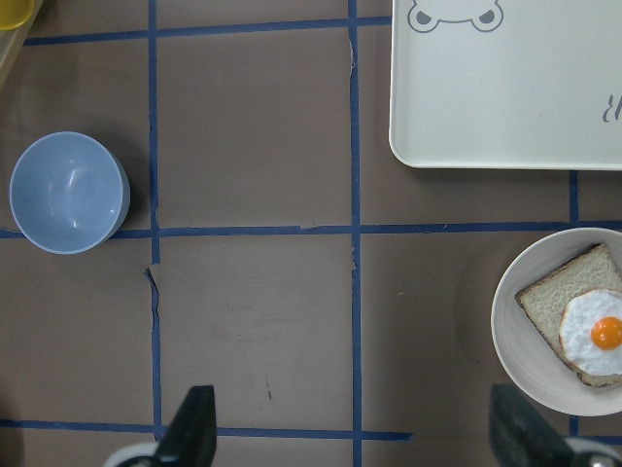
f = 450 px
For a grab at the centre of this view, which way would the grab be too far relative to the bread seen at (593, 269), right or left? left
To push the plate seen at (530, 362) out of the shot without it ever being centred, should the camera turn left or right? left
With x increasing rightward, is the step dx from the image centre to the bread seen at (593, 269) positive? yes
